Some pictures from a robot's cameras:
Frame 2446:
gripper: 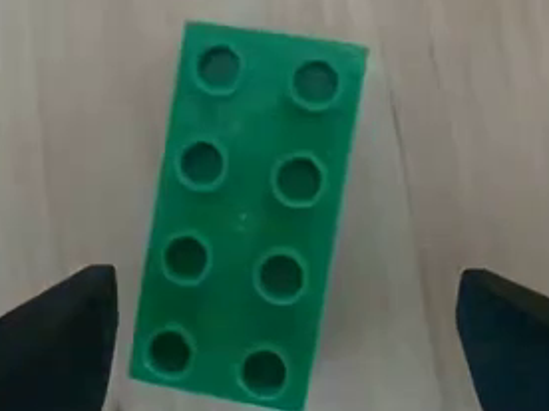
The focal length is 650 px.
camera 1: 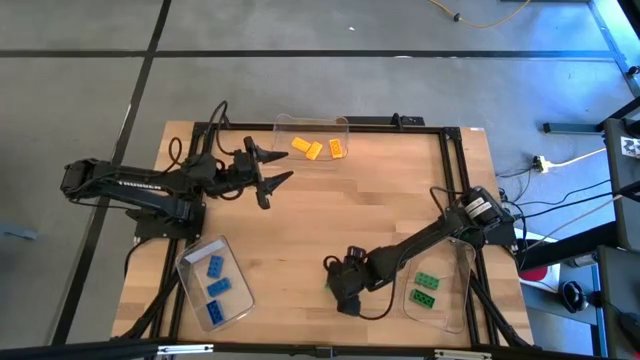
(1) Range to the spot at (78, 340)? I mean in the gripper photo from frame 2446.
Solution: 86 mm
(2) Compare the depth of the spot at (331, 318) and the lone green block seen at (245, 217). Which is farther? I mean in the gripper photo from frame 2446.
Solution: The spot at (331, 318)
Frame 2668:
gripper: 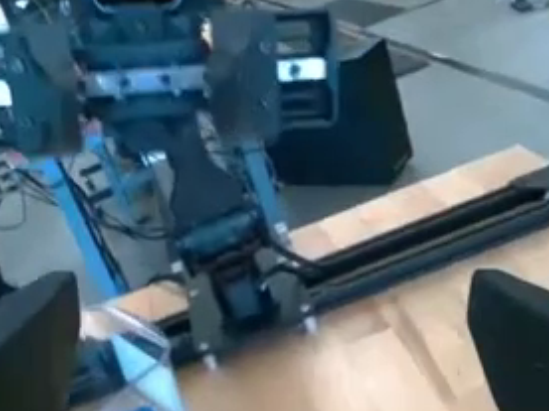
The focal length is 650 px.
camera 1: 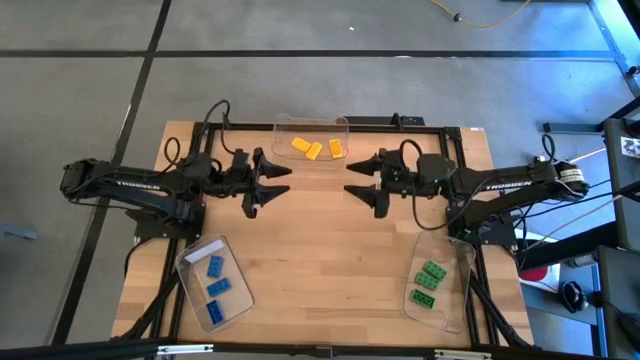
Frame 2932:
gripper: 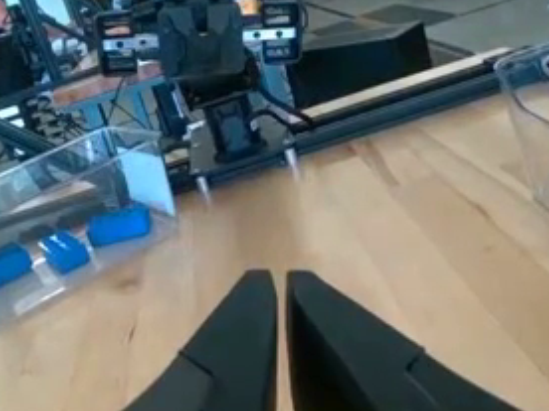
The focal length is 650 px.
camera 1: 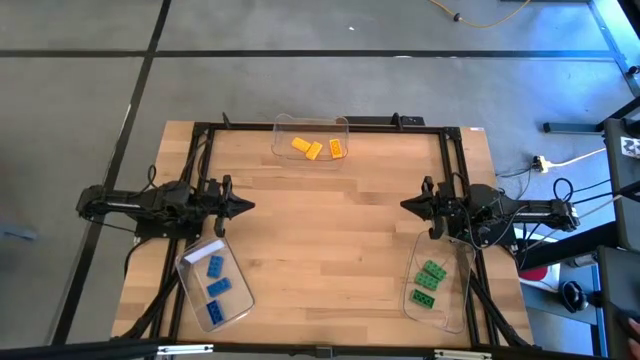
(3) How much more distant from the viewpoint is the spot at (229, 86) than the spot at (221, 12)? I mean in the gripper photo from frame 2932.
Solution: 174 mm
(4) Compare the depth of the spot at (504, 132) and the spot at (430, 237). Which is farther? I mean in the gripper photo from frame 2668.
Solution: The spot at (504, 132)
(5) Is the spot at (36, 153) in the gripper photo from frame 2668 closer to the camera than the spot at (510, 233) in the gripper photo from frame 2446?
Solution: Nope
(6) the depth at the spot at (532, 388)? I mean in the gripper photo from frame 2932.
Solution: 335 mm
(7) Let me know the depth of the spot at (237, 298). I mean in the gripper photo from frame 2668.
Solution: 656 mm
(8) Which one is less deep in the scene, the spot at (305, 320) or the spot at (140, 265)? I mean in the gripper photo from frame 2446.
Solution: The spot at (305, 320)
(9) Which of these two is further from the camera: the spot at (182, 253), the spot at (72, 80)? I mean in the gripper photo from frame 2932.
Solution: The spot at (72, 80)
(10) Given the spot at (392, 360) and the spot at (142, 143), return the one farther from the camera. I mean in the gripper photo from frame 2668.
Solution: The spot at (392, 360)
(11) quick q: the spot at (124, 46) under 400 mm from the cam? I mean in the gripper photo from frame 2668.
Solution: Yep
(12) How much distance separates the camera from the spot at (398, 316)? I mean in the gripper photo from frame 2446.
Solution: 132 mm
